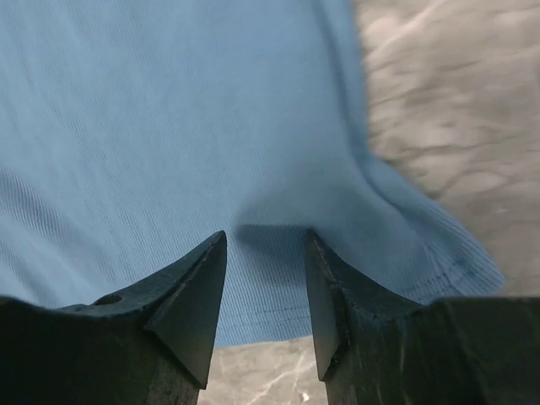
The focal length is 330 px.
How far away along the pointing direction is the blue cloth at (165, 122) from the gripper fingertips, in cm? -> 4.6 centimeters.
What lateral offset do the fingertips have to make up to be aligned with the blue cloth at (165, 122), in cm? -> Left: 4.7 centimeters.
